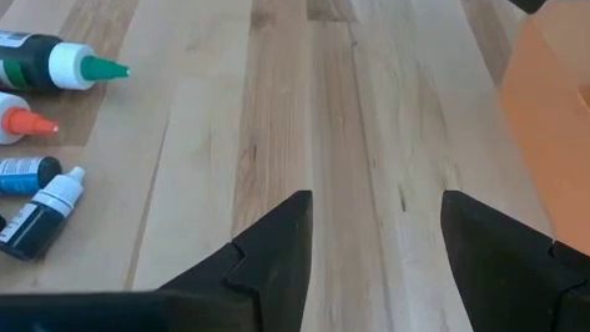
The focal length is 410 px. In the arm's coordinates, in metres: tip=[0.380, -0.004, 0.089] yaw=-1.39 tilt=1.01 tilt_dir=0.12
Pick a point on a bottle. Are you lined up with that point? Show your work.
Bottle: pixel (20, 60)
Going straight down, the gripper lands at: (339, 309)
Gap right in the image ~ -0.184 m
Gap up in the image ~ 0.120 m
Image right, in the arm's axes = (cos(yaw), sin(yaw)) = (cos(-1.39), sin(-1.39)) = (0.180, -0.984)
Image up, in the arm's axes = (-sin(yaw), cos(yaw)) = (0.984, 0.180)
Move = gap right * image right + gap up * image up = -0.184 * (0.180, -0.984) + 0.120 * (0.984, 0.180) = (0.085, 0.203) m
New position = tip + move = (0.380, -0.004) + (0.085, 0.203) = (0.465, 0.199) m
Distance to move = sqrt(0.085**2 + 0.203**2) = 0.220 m
Lined up (within 0.02 m)? 0.220 >= 0.02, so no
